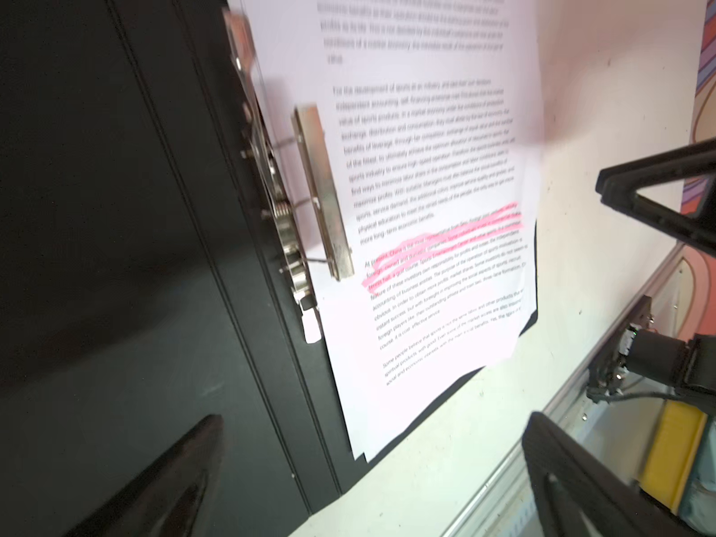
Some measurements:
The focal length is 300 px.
Work out how far pixel 165,40 is from the camera's viewpoint. Report lengths in centimeters. Format: JSON
Answer: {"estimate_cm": 10.9}
From the camera's viewpoint, is pixel 538,437 closer in than pixel 178,350? Format: JSON
Answer: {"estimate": true}
How far off is the metal clip at 324,190 from whoever took this picture? Report lengths in centimeters. Format: JSON
Answer: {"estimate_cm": 12.6}
Tell me how far into the scene pixel 522,424 sits, measured from the camera. Report lengths in centimeters. Format: JSON
Answer: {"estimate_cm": 32.1}
Can you tell how far pixel 232,501 is from the camera? Report lengths in centimeters. Format: JSON
Answer: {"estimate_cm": 15.6}
What is the depth value of pixel 76,339? Report lengths in centimeters. Format: JSON
Answer: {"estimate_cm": 11.3}
